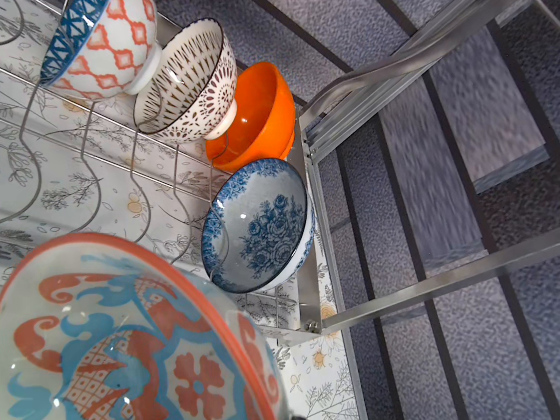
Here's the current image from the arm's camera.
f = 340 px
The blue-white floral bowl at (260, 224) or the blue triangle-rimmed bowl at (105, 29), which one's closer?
blue triangle-rimmed bowl

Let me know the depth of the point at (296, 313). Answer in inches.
15.8

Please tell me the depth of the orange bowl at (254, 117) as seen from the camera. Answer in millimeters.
387

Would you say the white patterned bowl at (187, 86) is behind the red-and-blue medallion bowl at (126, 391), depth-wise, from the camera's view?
Yes.

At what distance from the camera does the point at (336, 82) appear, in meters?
0.416

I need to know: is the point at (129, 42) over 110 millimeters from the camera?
Yes.

